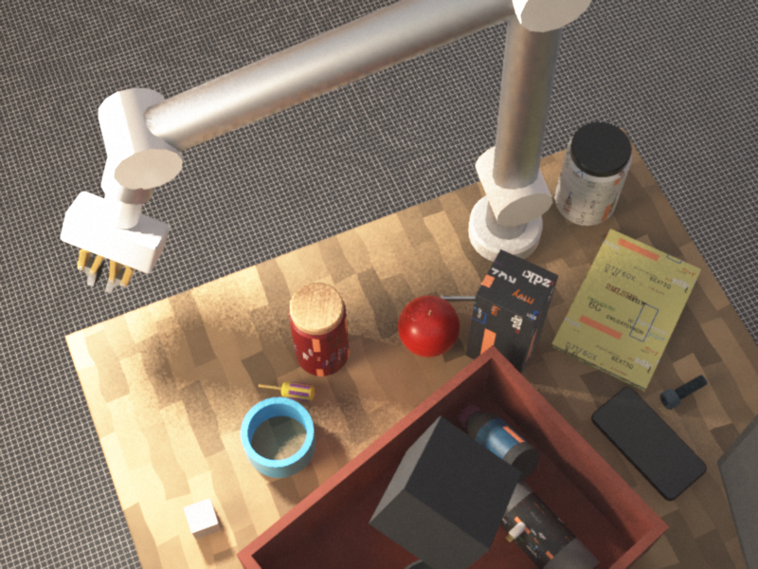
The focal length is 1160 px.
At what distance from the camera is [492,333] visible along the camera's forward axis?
4.786 ft

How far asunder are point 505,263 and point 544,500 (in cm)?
31.2

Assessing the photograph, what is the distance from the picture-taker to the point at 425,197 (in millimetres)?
2671

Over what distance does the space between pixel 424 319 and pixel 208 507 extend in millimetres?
362

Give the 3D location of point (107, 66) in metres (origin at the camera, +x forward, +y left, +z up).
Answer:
(2.837, 0.665, 0.532)

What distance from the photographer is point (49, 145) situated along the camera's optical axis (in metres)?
2.738

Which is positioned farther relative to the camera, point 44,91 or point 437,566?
point 44,91

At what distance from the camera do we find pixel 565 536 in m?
1.395

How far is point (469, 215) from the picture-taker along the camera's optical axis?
5.434 feet

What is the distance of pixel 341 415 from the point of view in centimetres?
152.6

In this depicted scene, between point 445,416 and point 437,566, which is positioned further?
point 445,416

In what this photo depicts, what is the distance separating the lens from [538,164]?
4.761ft

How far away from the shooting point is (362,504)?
147.1 centimetres

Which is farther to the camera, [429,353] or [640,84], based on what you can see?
[640,84]

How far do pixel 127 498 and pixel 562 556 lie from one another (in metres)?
0.551

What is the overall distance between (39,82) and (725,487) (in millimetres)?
2035

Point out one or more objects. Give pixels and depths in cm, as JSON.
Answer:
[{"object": "jar", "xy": [593, 173], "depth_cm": 152.4}]

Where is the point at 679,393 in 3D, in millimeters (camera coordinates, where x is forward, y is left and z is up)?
(1517, -394, -142)
